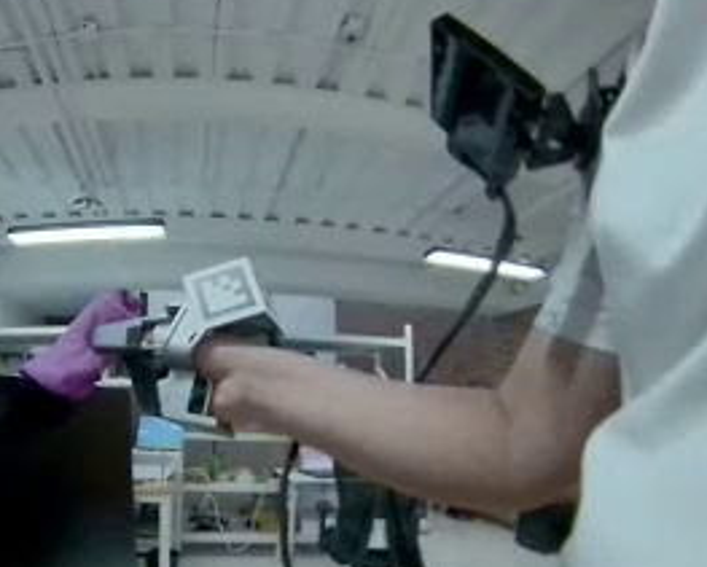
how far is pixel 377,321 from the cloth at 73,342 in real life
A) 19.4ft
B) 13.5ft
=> B
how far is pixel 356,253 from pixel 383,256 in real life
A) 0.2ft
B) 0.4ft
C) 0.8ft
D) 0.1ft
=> C
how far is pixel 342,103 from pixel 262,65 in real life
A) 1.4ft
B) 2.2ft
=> A
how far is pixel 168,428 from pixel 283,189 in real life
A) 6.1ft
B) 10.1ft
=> A
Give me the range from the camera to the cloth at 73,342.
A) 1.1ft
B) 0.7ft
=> A
